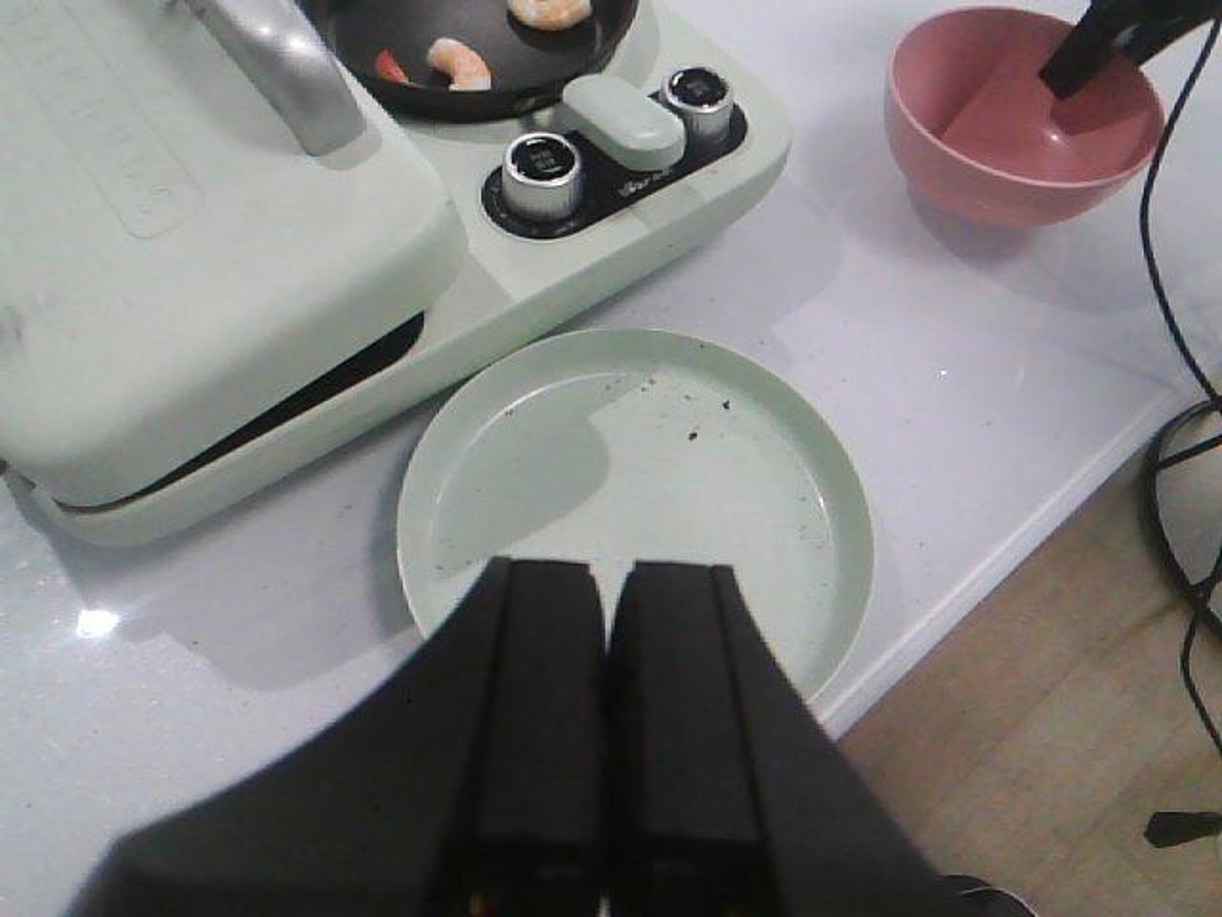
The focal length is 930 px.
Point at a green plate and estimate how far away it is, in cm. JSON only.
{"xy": [608, 449], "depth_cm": 40.0}
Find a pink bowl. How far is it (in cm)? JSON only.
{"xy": [1003, 153], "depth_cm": 51.4}
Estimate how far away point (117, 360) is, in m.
0.292
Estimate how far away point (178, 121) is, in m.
0.333
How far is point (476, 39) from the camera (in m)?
0.465
